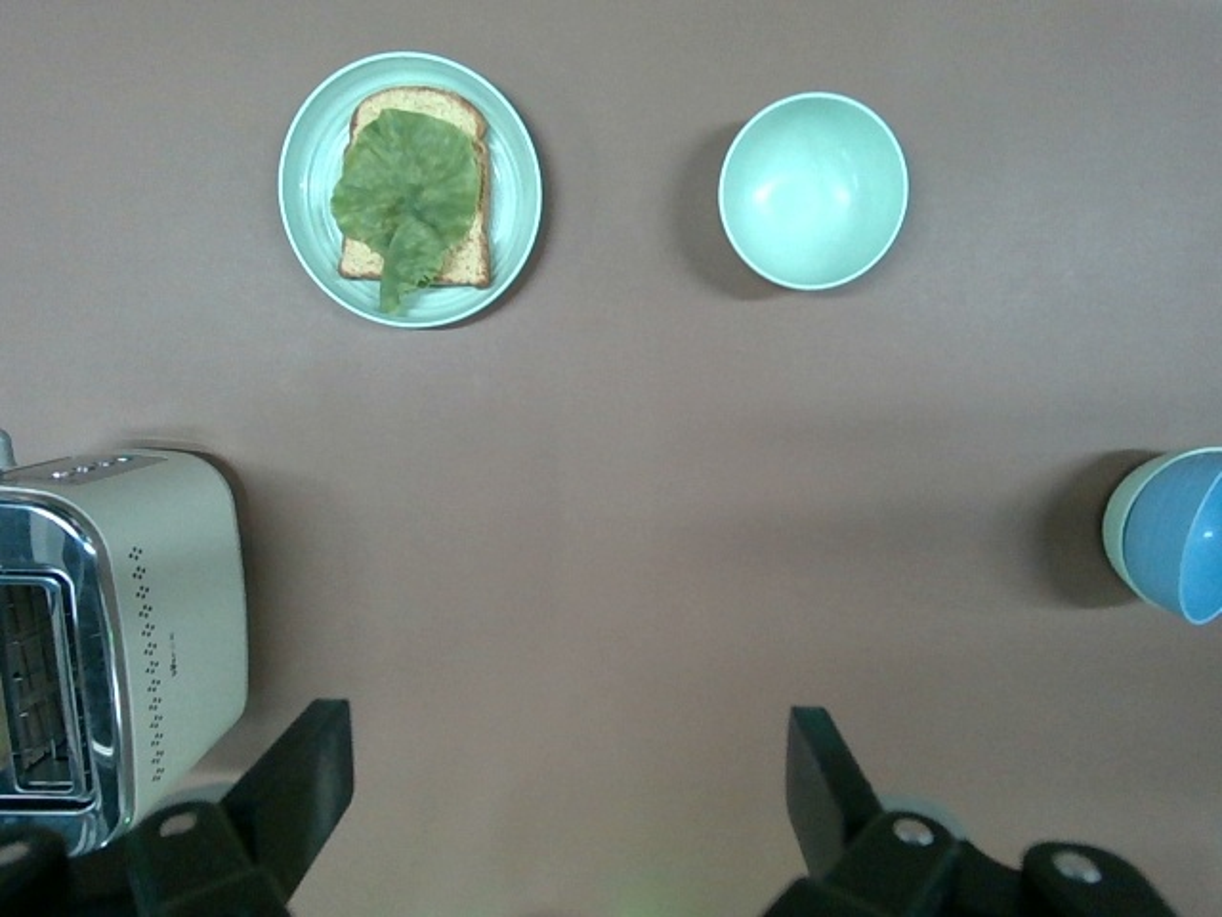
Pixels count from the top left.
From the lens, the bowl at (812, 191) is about 56.8 cm away.
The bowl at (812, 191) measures 13.6 cm across.
